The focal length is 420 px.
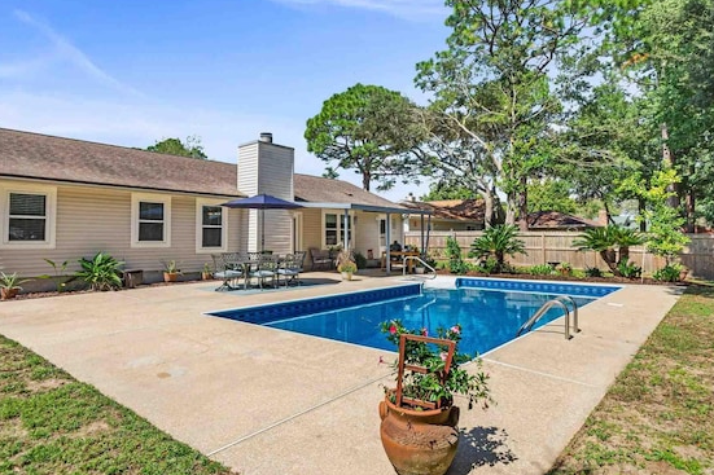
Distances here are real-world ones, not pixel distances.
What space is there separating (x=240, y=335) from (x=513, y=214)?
801 inches

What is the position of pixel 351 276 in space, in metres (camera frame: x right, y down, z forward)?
(-0.17, 1.37, 15.16)

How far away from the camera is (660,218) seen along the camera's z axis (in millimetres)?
13829

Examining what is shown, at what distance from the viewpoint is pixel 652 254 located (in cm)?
1531

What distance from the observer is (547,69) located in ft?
79.9

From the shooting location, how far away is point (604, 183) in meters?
25.9

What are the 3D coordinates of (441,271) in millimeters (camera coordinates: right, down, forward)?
(3776, 1495, 18931)

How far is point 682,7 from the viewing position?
33.8 ft

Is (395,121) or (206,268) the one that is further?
(395,121)

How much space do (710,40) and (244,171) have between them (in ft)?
47.7

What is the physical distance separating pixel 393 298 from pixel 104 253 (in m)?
8.62

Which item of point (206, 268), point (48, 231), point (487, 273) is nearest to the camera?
point (48, 231)

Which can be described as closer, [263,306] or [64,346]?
[64,346]

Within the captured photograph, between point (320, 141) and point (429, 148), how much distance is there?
9111mm

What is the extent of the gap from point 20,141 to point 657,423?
16.0 metres

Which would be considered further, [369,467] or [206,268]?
[206,268]

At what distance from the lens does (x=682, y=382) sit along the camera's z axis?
4.70 metres

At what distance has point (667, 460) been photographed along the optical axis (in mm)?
3077

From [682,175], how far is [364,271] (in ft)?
59.4

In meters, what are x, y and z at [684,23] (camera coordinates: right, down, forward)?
(8.46, -5.52, 10.62)

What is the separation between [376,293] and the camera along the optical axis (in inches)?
500

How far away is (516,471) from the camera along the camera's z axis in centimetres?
289

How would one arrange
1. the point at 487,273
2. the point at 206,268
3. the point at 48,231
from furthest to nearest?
the point at 487,273
the point at 206,268
the point at 48,231
